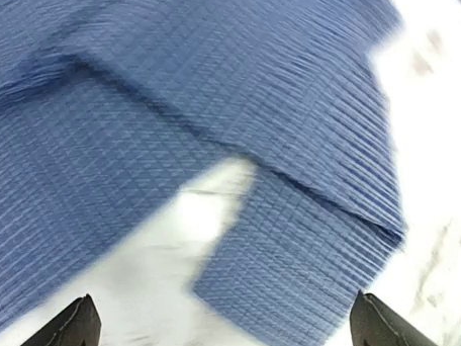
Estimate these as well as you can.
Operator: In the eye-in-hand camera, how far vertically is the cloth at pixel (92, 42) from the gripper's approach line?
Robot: Just 0.060 m up.
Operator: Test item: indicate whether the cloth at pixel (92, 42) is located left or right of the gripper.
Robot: Left!
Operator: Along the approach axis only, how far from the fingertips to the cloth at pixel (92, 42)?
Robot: Roughly 0.146 m.
